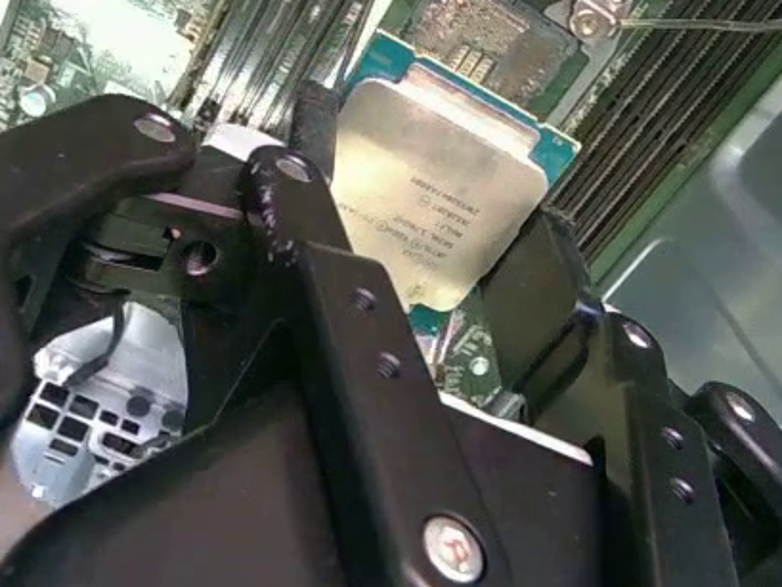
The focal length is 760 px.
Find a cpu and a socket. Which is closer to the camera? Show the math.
Cpu: pixel (448, 176), depth ~ 14.2 cm
Socket: pixel (496, 41), depth ~ 24.7 cm
Compare the depths: 14.2 < 24.7
Closer to the camera: cpu
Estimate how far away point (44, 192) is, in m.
0.08
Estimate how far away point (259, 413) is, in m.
0.07
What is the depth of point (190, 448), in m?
0.07
